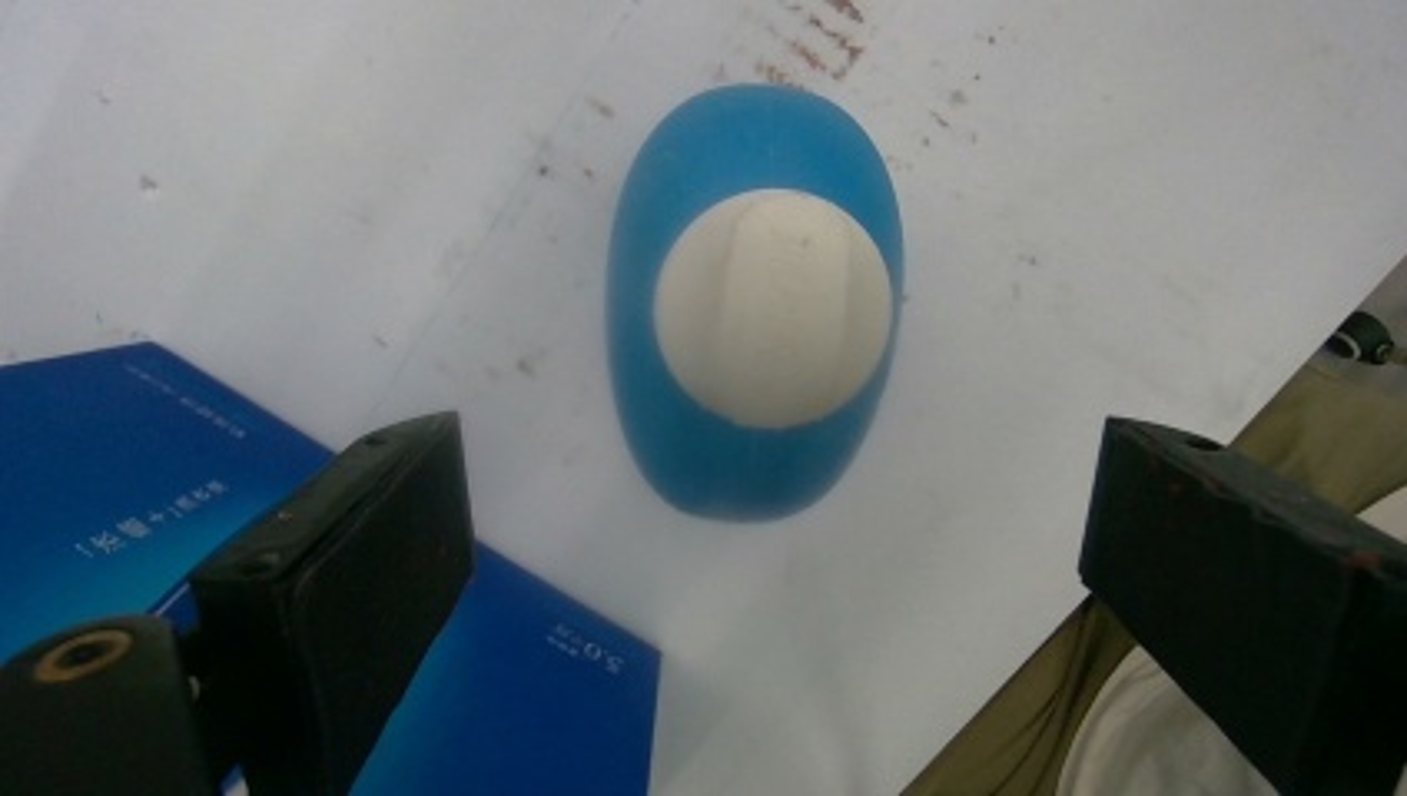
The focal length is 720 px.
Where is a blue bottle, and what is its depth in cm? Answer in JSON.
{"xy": [754, 306], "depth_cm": 9.2}
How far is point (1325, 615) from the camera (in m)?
0.062
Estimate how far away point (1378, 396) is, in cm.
42.8
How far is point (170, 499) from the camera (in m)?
0.220
